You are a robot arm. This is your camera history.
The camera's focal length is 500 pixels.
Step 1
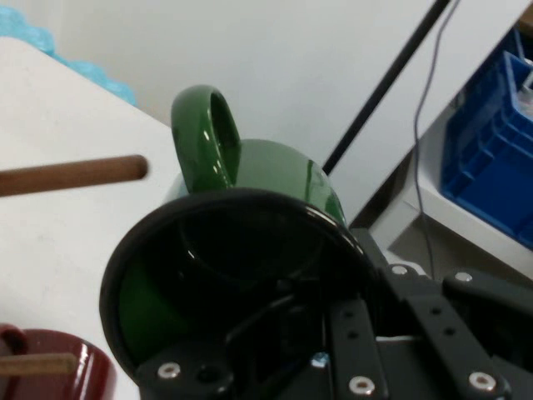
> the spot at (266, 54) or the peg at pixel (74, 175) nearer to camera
The peg at pixel (74, 175), by the look of it.
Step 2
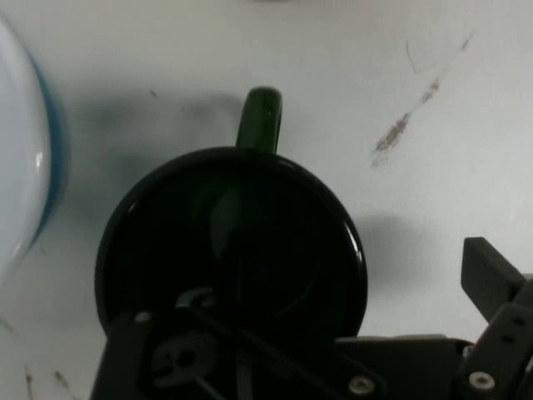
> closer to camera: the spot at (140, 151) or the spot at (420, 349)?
The spot at (420, 349) is closer to the camera.
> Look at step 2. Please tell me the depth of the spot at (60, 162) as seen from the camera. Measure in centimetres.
Around 23.7 cm.
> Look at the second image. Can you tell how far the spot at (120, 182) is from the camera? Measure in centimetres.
Around 23.7 cm.
